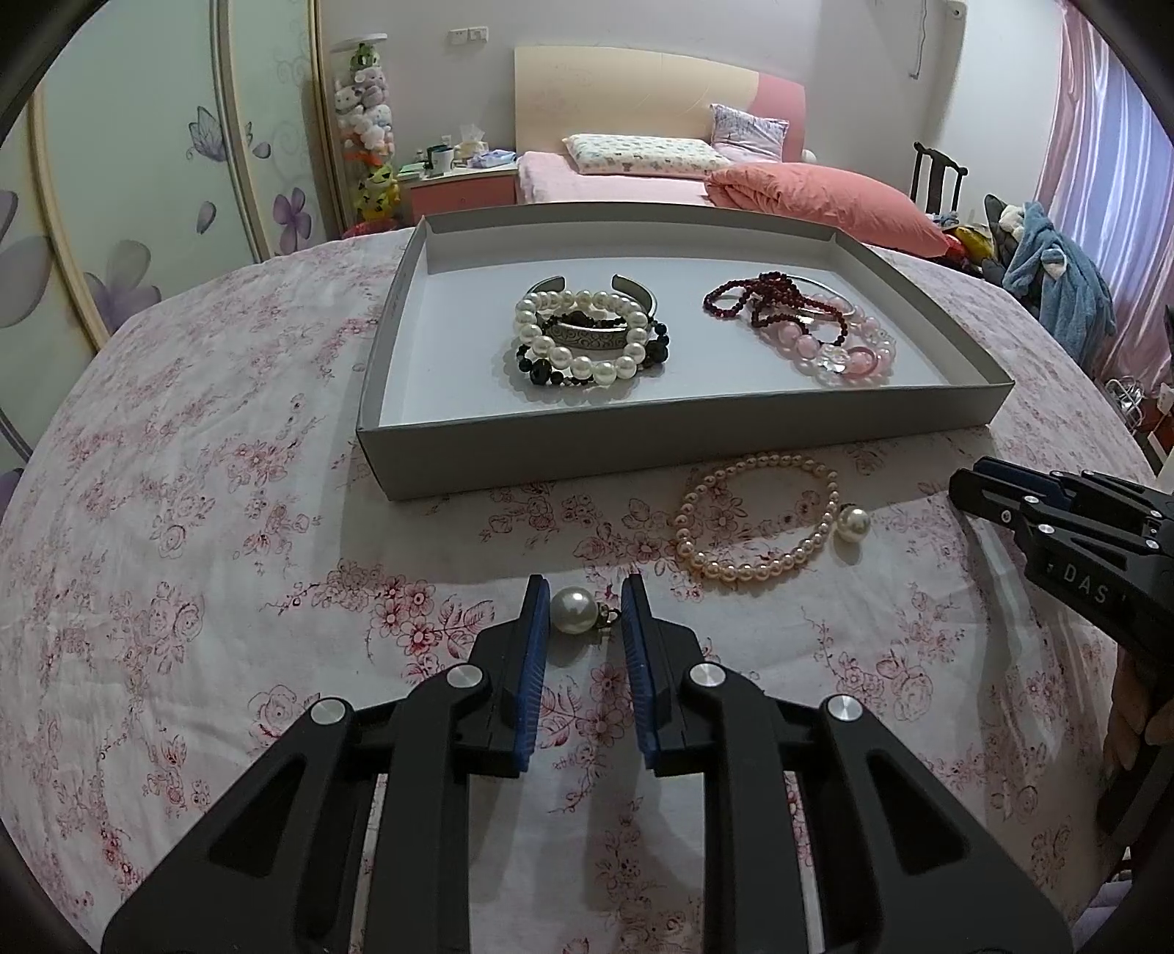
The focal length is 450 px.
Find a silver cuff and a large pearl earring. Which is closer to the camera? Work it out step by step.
Silver cuff: pixel (588, 338), depth ≈ 19.8 cm
Large pearl earring: pixel (574, 611), depth ≈ 11.6 cm
Compare the depths: 11.6 < 19.8
Closer to the camera: large pearl earring
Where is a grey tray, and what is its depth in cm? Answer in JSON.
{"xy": [661, 441], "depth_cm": 14.7}
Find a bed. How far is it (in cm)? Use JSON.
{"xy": [661, 177], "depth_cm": 147.1}
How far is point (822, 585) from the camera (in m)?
0.132
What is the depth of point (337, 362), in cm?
19.7
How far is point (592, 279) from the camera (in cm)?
25.0
